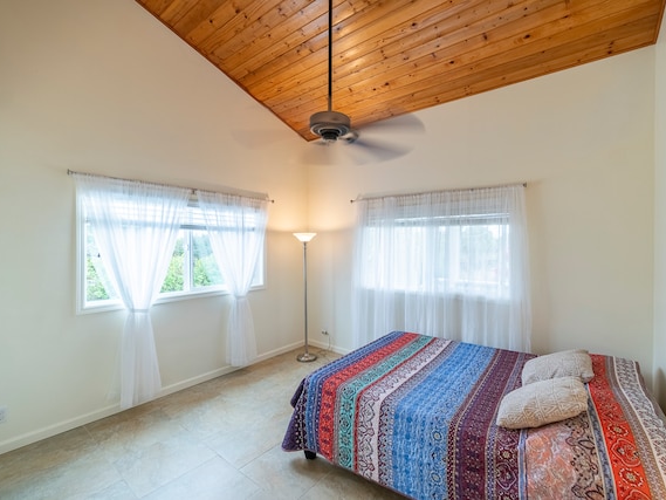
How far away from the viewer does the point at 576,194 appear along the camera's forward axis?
2.61 meters

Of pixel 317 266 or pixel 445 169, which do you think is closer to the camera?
pixel 445 169

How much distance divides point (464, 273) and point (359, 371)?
162 cm

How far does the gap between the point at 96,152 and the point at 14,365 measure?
6.00 ft

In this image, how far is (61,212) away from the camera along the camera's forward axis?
270 cm

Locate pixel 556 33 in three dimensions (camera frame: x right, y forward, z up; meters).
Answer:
(1.76, 2.34, 1.70)

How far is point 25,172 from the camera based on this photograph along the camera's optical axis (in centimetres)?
253

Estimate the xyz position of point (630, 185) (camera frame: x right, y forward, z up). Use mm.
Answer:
(2401, 2376, 518)

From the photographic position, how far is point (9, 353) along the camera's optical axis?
2.49m

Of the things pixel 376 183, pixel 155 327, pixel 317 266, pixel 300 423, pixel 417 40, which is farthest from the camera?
pixel 317 266

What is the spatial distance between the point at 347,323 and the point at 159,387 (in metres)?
2.29

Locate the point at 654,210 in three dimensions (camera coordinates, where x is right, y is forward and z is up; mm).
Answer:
(2491, 2268, 307)

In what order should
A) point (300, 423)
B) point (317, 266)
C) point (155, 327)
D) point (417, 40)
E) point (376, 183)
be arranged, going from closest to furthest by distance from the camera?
point (300, 423), point (417, 40), point (155, 327), point (376, 183), point (317, 266)

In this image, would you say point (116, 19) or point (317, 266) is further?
point (317, 266)

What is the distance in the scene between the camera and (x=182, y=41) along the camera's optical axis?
3.42 m

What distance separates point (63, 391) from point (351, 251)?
318 centimetres

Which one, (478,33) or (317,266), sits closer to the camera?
(478,33)

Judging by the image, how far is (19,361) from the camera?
8.31 feet

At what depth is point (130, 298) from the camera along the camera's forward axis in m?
2.98

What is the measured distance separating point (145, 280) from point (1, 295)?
3.03ft

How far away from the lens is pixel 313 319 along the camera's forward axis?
4.79 metres

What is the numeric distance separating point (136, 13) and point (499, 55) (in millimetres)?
3436

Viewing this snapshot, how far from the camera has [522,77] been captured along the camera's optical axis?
9.28 ft
